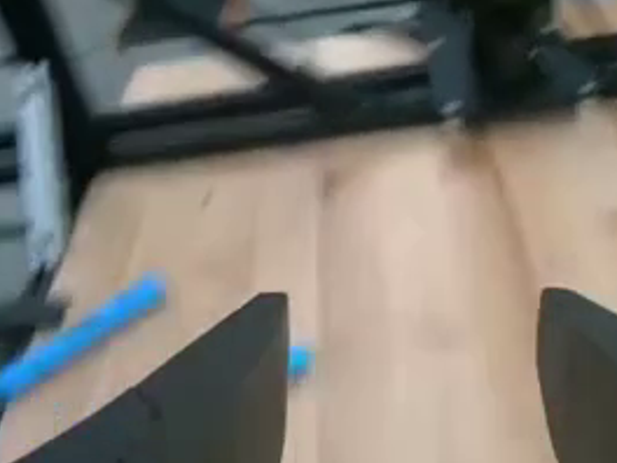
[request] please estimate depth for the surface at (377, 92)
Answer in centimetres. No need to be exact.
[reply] 66
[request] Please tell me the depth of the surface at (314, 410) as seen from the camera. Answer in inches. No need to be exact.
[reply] 17
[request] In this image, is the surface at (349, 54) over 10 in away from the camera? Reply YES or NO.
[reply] YES
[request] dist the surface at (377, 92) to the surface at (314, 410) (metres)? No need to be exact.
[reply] 0.32
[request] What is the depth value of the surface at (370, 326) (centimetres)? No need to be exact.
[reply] 48
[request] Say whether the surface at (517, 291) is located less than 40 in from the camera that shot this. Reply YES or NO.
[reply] YES
